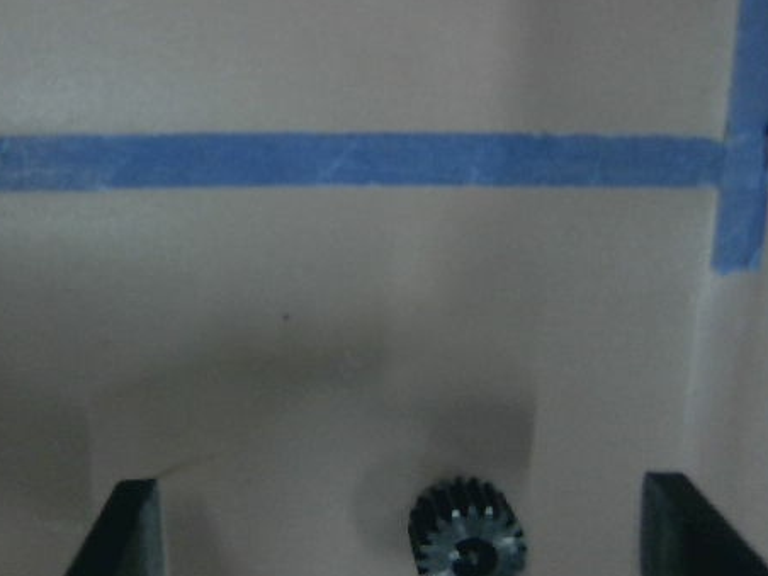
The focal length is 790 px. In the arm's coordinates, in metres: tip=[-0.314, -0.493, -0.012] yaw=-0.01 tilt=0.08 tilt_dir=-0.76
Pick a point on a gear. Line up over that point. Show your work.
Gear: at (468, 537)
Spot straight below the gripper: (395, 492)
Gap right in the picture ≈ 0.013 m
Gap up in the picture ≈ -0.006 m
Picture right, in the arm's axes = (cos(yaw), sin(yaw)) = (cos(-0.01), sin(-0.01)) = (1.000, -0.010)
Picture up, in the arm's axes = (-sin(yaw), cos(yaw)) = (0.010, 1.000)
Move = gap right × picture right + gap up × picture up = 0.013 × (1.000, -0.010) + (-0.006) × (0.010, 1.000) = (0.013, -0.006) m
Target = tip + move = (-0.314, -0.493) + (0.013, -0.006) = (-0.301, -0.499) m
Distance to move = √(0.013² + (-0.006)²) = 0.014 m
Already lined up (within 0.02 m)? 0.014 < 0.02, so yes
